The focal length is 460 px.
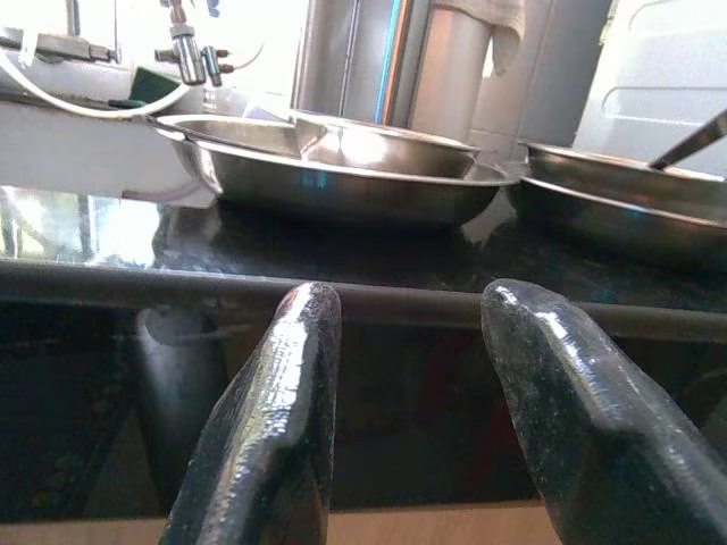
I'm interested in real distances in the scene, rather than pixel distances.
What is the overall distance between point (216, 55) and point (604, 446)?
508mm

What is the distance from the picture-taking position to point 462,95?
21.51 inches

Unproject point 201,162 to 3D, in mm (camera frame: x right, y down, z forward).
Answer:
(-71, -47, 205)

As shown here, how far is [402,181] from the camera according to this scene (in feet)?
0.61

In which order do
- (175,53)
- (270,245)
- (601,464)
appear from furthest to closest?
(175,53) → (270,245) → (601,464)

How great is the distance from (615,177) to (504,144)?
0.52 meters

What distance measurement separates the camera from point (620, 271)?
0.24 m

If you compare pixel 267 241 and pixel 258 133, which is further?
pixel 258 133

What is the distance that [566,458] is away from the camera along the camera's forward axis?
66mm

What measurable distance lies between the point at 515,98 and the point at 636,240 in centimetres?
55.1

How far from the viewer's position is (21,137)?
21.80 inches

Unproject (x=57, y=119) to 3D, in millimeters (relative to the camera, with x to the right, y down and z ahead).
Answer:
(-369, -181, 553)

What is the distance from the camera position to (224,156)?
0.19 meters

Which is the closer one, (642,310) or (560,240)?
(642,310)

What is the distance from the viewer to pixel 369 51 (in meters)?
0.39

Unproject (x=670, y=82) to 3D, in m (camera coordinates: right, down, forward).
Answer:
(0.319, -0.190, 0.459)

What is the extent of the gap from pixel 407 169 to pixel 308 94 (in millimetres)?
167

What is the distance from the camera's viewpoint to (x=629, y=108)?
19.83 inches

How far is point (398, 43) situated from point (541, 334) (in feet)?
1.23

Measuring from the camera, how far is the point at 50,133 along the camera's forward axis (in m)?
0.56

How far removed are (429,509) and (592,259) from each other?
0.16m

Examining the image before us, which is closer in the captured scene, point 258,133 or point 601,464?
point 601,464

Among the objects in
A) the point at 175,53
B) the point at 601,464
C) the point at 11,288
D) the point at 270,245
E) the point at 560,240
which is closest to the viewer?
the point at 601,464
